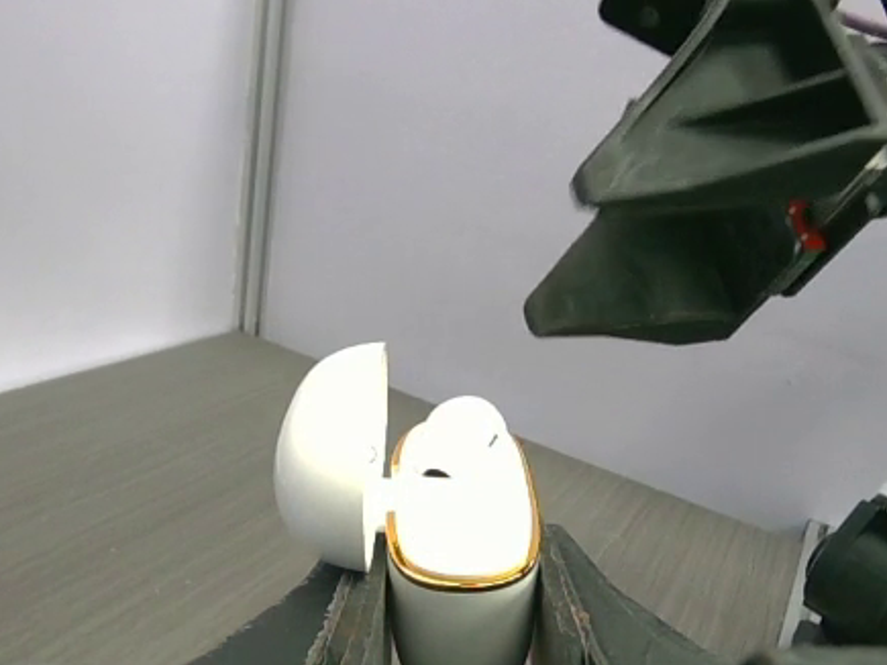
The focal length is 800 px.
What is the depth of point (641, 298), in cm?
26.9
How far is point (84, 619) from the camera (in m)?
0.489
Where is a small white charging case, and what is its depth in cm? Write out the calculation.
Location: (453, 508)
Edge pixels: (312, 371), (528, 637)
Apparent span = sqrt((528 - 312)^2 + (637 - 371)^2) = 343 px
Physical span: about 5.3 cm
Distance = focal length * physical span / apparent span = 800 * 5.3 / 343 = 12.4 cm
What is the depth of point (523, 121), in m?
0.807
